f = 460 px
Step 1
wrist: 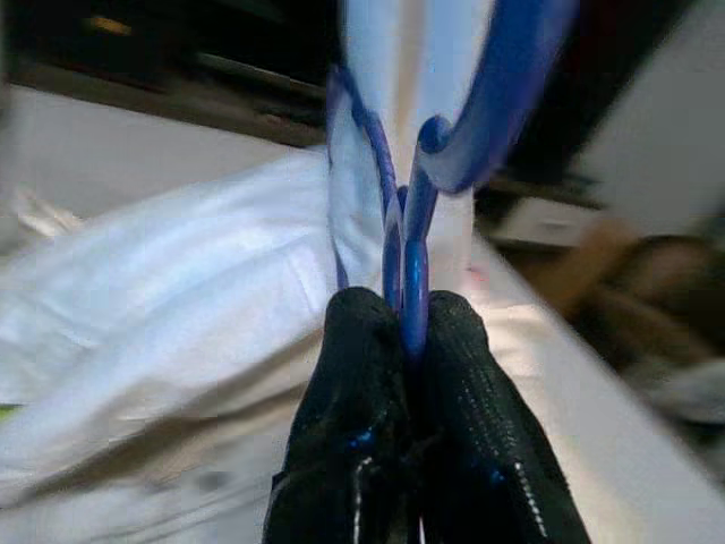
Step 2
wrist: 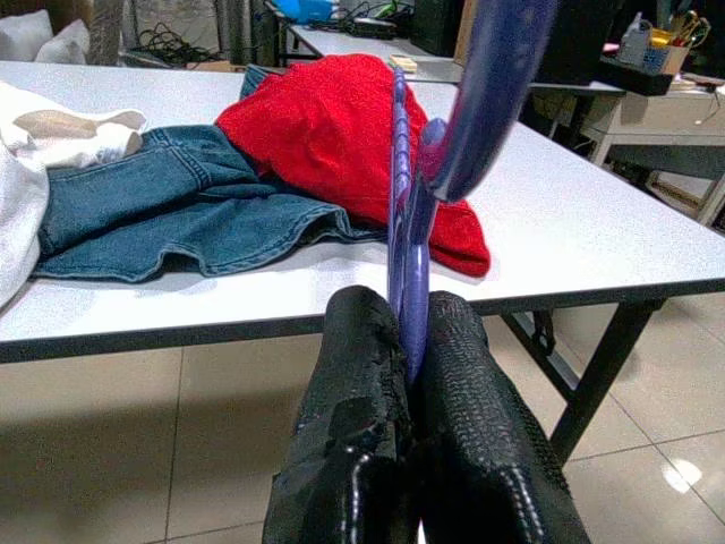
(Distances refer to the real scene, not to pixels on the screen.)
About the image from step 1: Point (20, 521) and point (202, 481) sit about 7.0 centimeters from each other.
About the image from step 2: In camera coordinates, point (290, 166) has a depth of 37.2 centimeters.
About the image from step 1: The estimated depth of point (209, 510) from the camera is 18.8 centimeters.
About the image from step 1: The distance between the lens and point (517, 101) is 5.3 centimeters.
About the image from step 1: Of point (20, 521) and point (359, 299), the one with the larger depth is point (20, 521).
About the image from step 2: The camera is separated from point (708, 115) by 118.1 centimeters.
